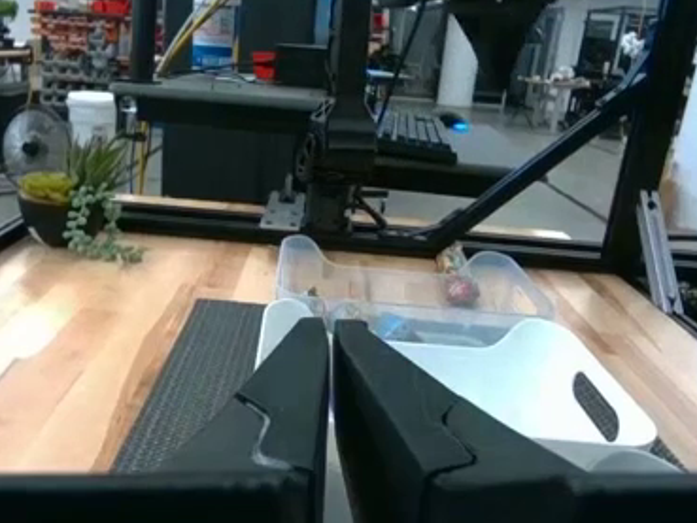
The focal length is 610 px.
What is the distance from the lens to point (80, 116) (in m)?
3.14

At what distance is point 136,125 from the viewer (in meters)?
1.11

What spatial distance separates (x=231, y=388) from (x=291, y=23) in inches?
44.78

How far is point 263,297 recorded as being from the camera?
0.62m

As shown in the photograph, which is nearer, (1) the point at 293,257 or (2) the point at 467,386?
(2) the point at 467,386

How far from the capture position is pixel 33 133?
10.240ft

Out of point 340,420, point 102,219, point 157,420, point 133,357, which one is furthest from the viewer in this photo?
point 102,219

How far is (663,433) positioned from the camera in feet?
1.67

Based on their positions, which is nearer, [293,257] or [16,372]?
[16,372]

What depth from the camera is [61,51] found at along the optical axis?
154.67 inches

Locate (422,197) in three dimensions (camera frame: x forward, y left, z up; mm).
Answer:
(929, -106, 97)

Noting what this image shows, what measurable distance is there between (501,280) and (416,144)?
0.39m

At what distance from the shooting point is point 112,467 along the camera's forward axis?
372 mm

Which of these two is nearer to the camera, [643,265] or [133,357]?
[133,357]

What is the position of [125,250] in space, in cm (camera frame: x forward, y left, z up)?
(70.0, 26.6, 1.3)

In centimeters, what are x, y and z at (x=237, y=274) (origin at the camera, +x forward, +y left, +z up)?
(66.5, 12.4, -1.4)

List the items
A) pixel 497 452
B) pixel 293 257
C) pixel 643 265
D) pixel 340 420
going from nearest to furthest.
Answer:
pixel 497 452 < pixel 340 420 < pixel 293 257 < pixel 643 265

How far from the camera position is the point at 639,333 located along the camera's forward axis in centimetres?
67.1

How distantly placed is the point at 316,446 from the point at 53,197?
72.5 centimetres

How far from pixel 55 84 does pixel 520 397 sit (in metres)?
4.34

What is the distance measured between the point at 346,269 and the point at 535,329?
0.885 feet

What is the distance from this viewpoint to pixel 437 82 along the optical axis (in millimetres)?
3831

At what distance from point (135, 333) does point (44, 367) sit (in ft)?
0.28
